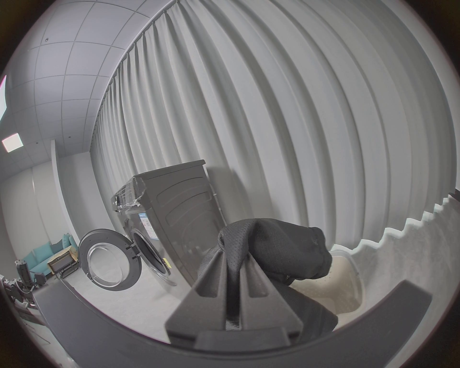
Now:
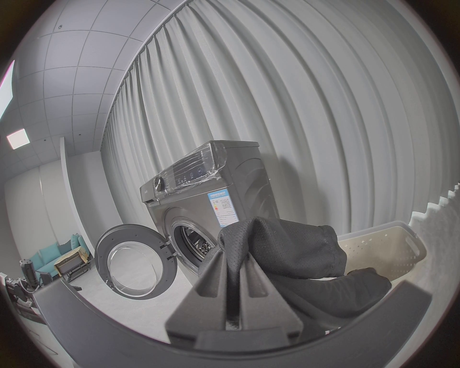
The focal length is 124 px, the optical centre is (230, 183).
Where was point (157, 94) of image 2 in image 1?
[133, 104]
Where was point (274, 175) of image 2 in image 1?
[226, 188]
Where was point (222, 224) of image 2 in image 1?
[151, 236]
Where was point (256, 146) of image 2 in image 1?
[199, 165]
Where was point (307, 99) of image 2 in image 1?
[258, 112]
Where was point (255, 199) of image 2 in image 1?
[181, 217]
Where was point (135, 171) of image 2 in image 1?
[118, 174]
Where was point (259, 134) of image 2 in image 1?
[210, 149]
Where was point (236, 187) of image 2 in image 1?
[154, 211]
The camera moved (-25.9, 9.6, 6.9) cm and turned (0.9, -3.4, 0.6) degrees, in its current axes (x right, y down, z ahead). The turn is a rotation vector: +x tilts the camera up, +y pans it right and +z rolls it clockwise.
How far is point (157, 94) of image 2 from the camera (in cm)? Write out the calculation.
In image 1: (133, 104)
Lens distortion: too large to triangulate
Depth ≈ 106.4 cm
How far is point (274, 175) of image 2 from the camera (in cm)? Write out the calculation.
In image 1: (226, 188)
Lens distortion: small
With the camera's turn undone = (226, 188) rotated by (-0.9, 3.4, -0.6) degrees = (233, 190)
Parallax in x = 233 - 274 = -41 px
Pixels from centre = 233 - 230 = 3 px
Depth = (focal length × move right - pixels from centre × move ahead) / parallax = (124 × (-25.9) - 3 × 6.9) / (-41) = (-3211.6 - 20.7) / (-41) = -3232.3 / (-41) = 78.8 cm
